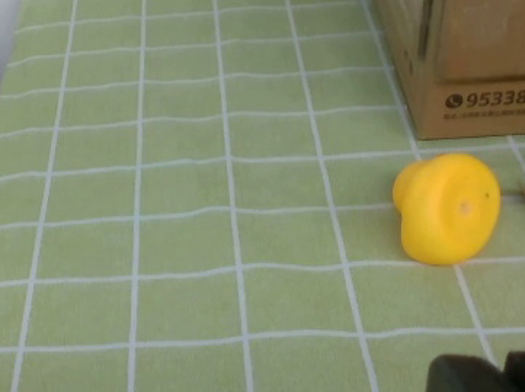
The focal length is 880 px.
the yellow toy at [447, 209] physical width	4.8 centimeters.
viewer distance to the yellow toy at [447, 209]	41.4 centimeters.
